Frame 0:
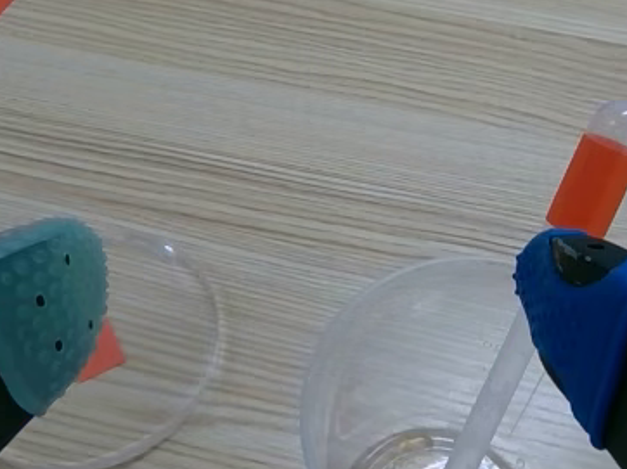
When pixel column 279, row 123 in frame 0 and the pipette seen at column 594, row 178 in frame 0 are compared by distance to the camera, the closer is the pipette seen at column 594, row 178 in frame 0.
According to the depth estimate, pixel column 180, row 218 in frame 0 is 0.287 m from the camera.
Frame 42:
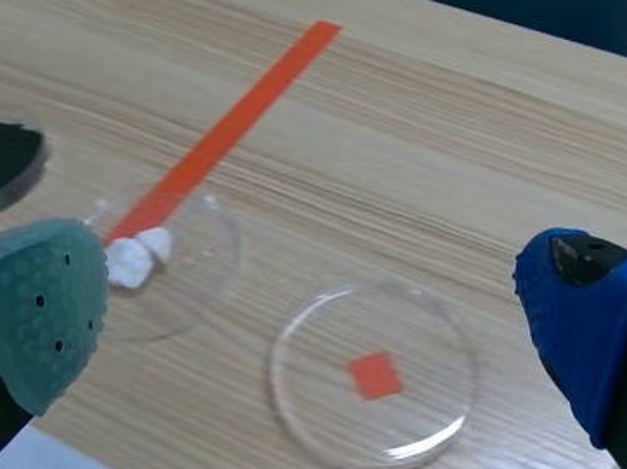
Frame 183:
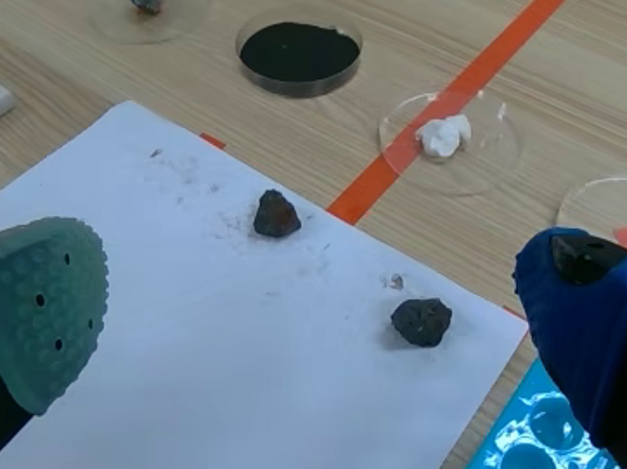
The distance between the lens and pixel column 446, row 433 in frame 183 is 0.317 m.
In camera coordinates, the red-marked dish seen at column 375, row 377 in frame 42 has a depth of 0.304 m.
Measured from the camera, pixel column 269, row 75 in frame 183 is 0.475 m away.
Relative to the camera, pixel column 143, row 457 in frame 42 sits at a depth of 0.285 m.
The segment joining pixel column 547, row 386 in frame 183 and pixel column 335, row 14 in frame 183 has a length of 0.357 m.
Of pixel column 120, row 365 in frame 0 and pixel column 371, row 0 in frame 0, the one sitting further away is pixel column 371, row 0 in frame 0.
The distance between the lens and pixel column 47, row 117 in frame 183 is 0.462 m.
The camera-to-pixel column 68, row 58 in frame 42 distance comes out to 0.462 m.
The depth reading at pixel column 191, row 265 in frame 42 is 0.348 m.
